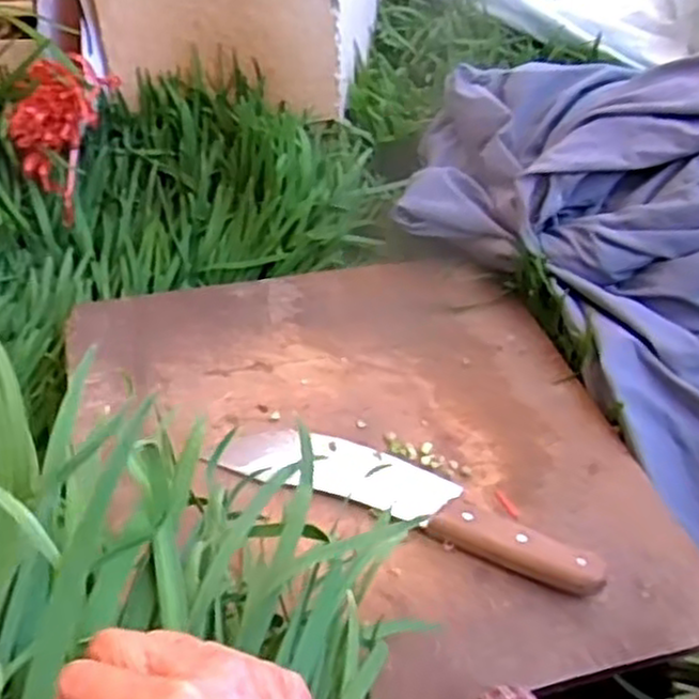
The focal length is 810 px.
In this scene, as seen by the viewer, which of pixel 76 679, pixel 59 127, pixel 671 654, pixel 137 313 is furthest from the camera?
pixel 59 127

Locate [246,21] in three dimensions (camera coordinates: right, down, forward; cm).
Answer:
(-10.7, -34.0, 83.6)

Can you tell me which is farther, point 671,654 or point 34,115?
point 34,115

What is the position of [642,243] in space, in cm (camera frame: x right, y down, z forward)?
(25.7, -9.3, 70.7)

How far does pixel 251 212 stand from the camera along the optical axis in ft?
2.71

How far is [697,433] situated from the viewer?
2.129 ft

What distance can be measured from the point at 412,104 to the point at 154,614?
2.628 ft

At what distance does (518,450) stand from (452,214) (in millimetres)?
253

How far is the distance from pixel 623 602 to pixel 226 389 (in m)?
0.34

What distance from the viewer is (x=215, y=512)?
414mm

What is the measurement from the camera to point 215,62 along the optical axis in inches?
34.04

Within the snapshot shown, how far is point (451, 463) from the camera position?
0.63 meters

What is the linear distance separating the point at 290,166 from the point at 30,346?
0.31 metres

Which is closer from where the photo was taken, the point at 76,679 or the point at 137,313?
the point at 76,679

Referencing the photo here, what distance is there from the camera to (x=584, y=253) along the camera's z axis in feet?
2.38

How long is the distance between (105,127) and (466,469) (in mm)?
570

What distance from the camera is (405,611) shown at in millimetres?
537

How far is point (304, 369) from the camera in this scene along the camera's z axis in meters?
0.69

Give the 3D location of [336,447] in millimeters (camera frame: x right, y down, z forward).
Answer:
(-10, 75, 628)

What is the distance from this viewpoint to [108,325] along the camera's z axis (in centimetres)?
71.9

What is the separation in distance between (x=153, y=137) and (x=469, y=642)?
63.7 cm

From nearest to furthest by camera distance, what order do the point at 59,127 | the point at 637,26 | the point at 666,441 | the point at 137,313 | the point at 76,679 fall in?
the point at 76,679 < the point at 666,441 < the point at 137,313 < the point at 59,127 < the point at 637,26

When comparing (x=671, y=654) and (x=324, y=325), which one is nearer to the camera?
(x=671, y=654)
